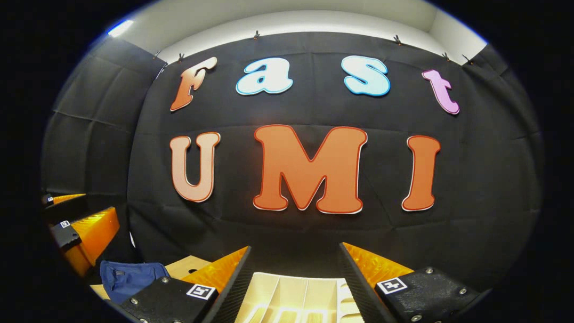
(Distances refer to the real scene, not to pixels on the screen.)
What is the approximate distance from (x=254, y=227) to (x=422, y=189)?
23.51 inches

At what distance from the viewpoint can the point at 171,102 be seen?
633 mm

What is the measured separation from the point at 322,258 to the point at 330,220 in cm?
18.3

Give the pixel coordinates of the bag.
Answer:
(128, 279)

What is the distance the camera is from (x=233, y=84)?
0.593 meters

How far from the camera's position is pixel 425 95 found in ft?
1.429

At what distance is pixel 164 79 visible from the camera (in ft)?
1.903

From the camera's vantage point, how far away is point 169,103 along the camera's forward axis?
62.9 cm

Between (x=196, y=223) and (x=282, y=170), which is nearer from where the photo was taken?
(x=282, y=170)

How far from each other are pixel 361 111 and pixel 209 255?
92.2 centimetres

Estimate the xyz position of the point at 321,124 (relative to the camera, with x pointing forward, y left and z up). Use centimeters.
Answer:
(50.3, -10.3, 12.7)

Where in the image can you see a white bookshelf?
[293, 305]

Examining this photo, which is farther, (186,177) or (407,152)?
(186,177)

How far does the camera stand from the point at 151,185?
0.639 meters

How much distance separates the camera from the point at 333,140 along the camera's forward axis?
487 millimetres

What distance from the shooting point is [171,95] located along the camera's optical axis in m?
0.619

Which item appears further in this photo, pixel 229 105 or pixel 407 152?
pixel 229 105

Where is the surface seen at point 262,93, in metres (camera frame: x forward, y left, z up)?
(0.560, 0.087, 0.274)

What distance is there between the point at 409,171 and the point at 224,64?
86.3 centimetres
